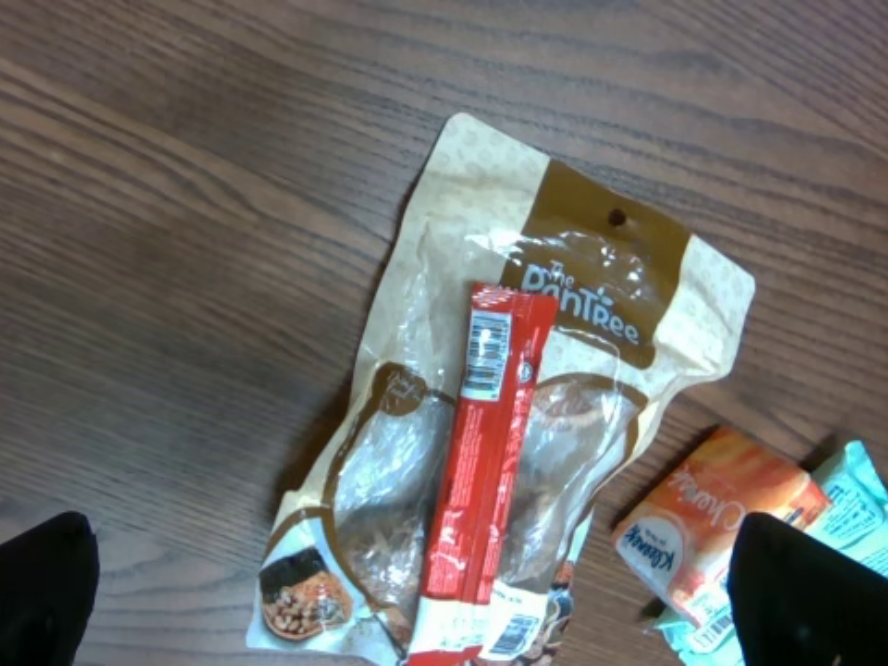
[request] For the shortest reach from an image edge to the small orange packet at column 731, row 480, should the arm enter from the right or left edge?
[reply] right
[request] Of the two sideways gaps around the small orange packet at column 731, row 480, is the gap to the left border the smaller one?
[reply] no
